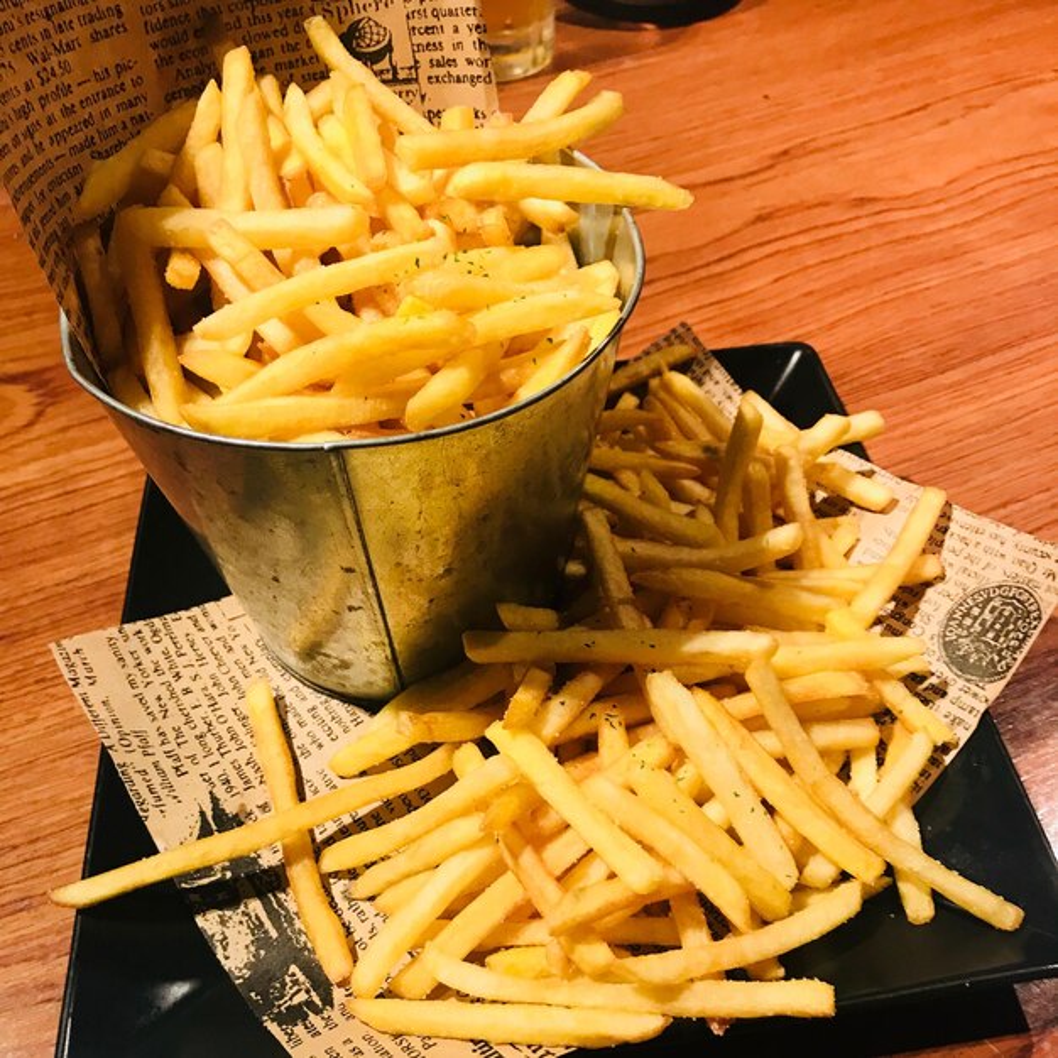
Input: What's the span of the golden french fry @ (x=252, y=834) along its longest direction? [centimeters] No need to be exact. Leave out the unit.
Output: 9
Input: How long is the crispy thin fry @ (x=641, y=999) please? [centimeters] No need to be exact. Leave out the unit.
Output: 8
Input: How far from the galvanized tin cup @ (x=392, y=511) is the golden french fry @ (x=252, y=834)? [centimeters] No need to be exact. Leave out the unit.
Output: 8
